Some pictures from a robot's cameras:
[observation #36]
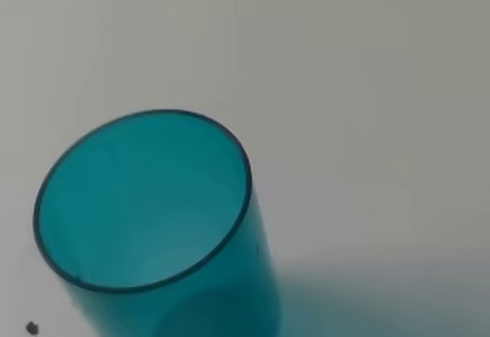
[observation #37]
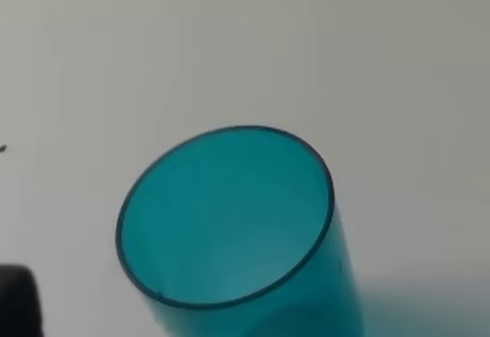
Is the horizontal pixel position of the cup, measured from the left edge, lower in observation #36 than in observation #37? yes
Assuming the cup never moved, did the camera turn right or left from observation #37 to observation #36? right
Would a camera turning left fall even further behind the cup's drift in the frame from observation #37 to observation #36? no
